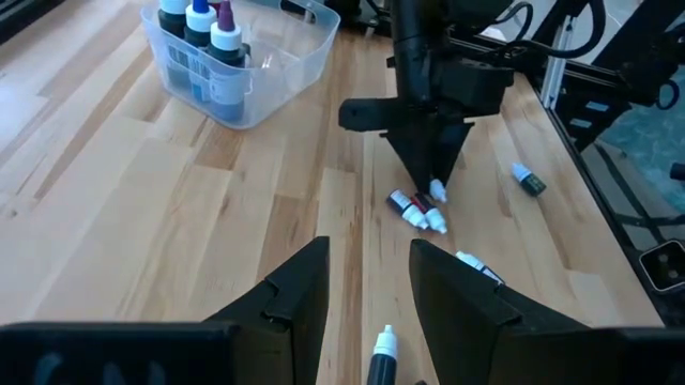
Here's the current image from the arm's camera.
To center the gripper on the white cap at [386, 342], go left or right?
Right
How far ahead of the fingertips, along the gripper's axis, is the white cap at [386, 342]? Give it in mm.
108 mm
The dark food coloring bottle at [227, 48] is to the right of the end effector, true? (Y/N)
N
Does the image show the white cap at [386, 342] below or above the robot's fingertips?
Below
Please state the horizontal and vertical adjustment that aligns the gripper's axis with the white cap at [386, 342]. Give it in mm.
Right 21 mm / down 136 mm
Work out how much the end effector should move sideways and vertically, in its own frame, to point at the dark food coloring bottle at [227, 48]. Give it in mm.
Left 119 mm / up 74 mm
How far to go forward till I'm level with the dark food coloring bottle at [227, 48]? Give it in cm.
24.8 cm
